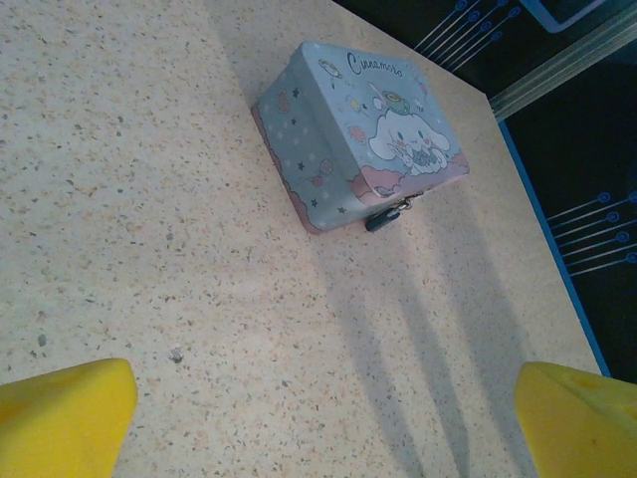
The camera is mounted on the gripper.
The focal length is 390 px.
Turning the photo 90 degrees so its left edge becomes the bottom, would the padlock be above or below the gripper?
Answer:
above
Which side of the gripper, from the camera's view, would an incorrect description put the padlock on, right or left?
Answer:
left
